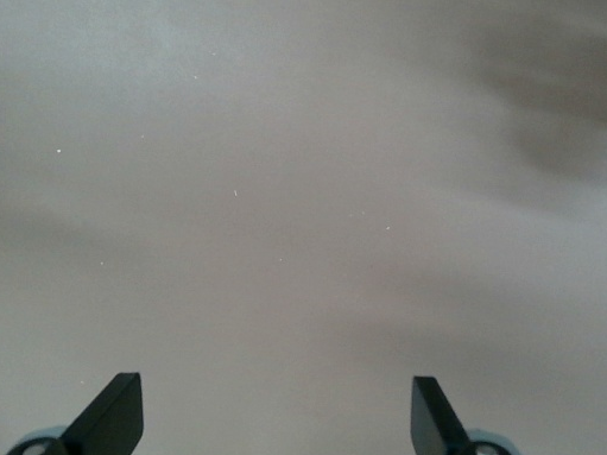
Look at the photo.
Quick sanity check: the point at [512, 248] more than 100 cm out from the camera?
No
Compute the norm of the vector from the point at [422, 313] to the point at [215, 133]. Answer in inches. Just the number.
13.5
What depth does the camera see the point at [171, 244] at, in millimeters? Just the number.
580
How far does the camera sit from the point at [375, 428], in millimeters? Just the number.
622
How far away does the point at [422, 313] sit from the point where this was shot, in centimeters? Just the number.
58.8
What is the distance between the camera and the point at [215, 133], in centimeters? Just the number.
55.1
